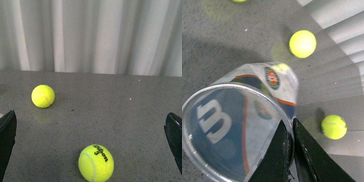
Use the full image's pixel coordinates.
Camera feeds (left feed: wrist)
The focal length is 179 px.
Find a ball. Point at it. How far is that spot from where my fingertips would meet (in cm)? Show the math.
Where the fingertips would meet: pixel (87, 116), depth ≈ 10.0 cm
Ball: pixel (95, 162), depth ≈ 31.6 cm
Forward = object depth - fingertip depth = 31.6 - 10.0 = 21.6 cm
Right of the fingertips ≈ 3.2 cm
Down from the fingertips ≈ 13.0 cm
Distance = sqrt(forward^2 + right^2 + down^2) = sqrt(21.6^2 + 3.2^2 + 13.0^2) = 25.4 cm
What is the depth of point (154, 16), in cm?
60.4
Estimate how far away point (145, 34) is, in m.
0.645
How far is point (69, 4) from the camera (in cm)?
58.9
